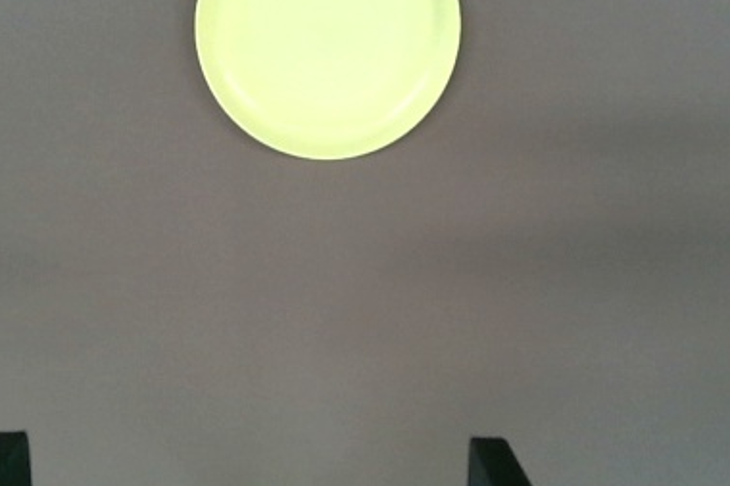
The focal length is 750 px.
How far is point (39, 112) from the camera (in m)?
0.554
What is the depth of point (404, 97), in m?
0.538
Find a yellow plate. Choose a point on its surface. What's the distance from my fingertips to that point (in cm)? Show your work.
Where the fingertips would meet: pixel (257, 456), depth ≈ 16.4 cm
Yellow plate: pixel (329, 4), depth ≈ 52.3 cm
Forward = object depth − fingertip depth = 52.3 − 16.4 = 35.9 cm
Right of the fingertips ≈ 2.7 cm
Down from the fingertips ≈ -18.7 cm
Total distance = √(forward² + right² + down²) = √(35.9² + 2.7² + (-18.7)²) = 40.6 cm
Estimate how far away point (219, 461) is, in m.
0.634
